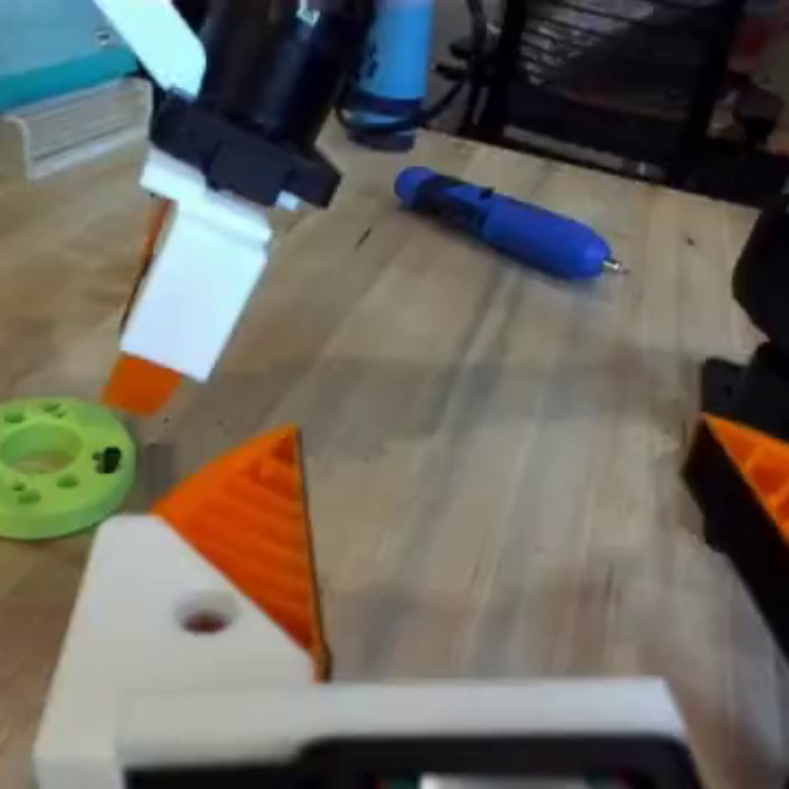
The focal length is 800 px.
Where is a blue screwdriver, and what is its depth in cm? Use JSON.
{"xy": [551, 242], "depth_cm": 64.9}
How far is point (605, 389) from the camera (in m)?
0.535
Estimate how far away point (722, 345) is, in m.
0.604
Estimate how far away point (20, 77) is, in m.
0.672
